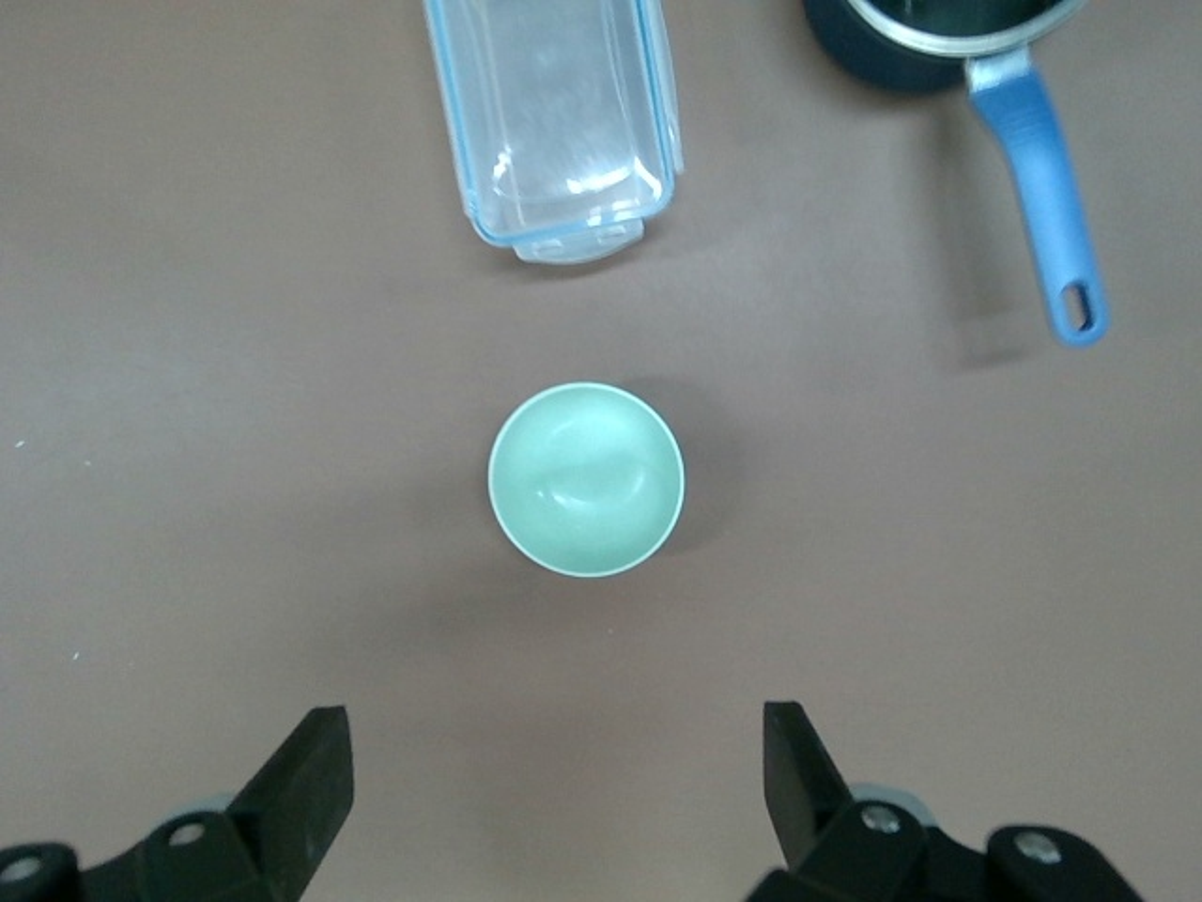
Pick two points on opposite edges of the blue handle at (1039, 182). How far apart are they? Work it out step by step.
Physical span ~ 17.5 cm
Edges: (996, 57), (1095, 341)
Span in pixels = sqrt((1095 - 996)**2 + (341 - 57)**2) = 301 px
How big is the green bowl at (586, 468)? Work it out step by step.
Physical span ~ 13.6 cm
Edges: (489, 480), (684, 480)
Span in pixels = 684 - 489 = 195 px
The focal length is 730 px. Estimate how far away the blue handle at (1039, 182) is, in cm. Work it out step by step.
Depth = focal length * physical span / span in pixels = 730 * 17.5 / 301 = 42.4 cm
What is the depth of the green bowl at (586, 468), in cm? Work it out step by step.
Depth = focal length * physical span / span in pixels = 730 * 13.6 / 195 = 50.9 cm
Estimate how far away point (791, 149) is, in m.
0.497
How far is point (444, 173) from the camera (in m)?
0.523
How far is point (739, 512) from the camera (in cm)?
53.9
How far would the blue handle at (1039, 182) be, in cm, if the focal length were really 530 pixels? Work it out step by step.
Depth = focal length * physical span / span in pixels = 530 * 17.5 / 301 = 30.8 cm
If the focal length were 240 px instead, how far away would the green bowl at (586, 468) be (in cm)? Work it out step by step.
Depth = focal length * physical span / span in pixels = 240 * 13.6 / 195 = 16.7 cm
